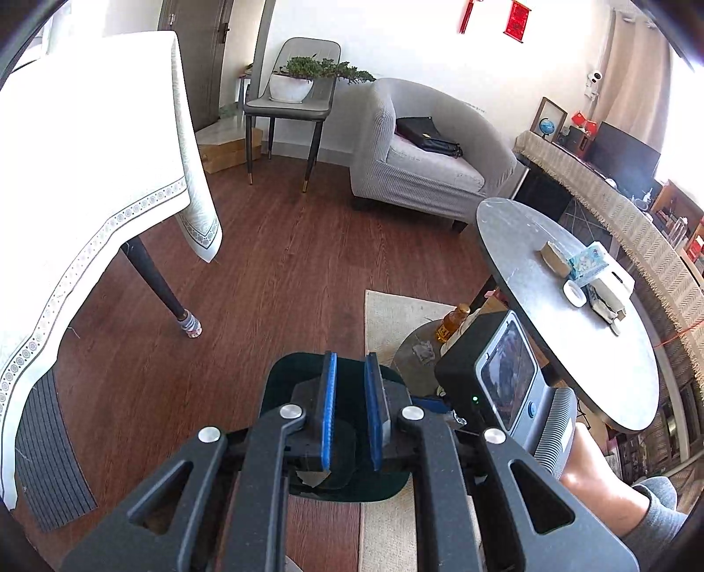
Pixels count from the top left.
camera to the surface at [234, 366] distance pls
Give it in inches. Approx. 25.3 inches
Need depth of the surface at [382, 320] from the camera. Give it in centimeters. Approx. 85.3 centimeters
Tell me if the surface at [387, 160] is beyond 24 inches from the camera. Yes
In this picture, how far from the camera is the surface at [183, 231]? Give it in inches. Approx. 17.6 inches
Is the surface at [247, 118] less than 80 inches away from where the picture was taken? Yes
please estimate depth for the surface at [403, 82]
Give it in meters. Approx. 1.123 meters
